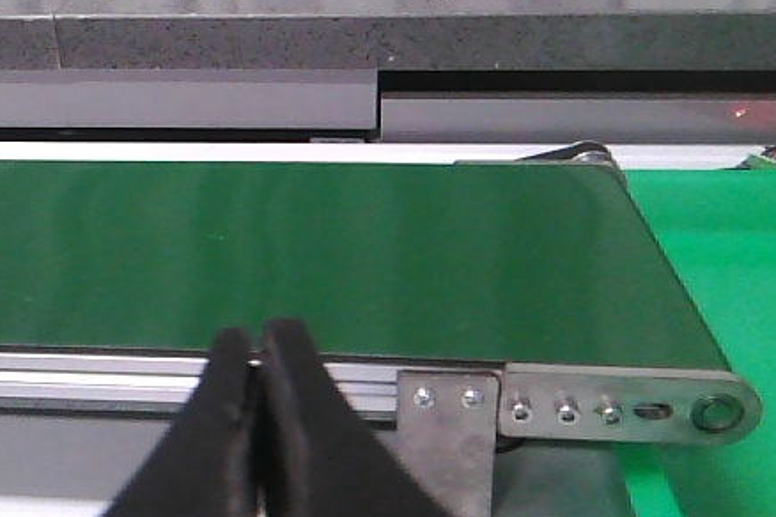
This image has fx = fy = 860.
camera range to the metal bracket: 29.1 centimeters
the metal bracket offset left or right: 6.3 centimeters right
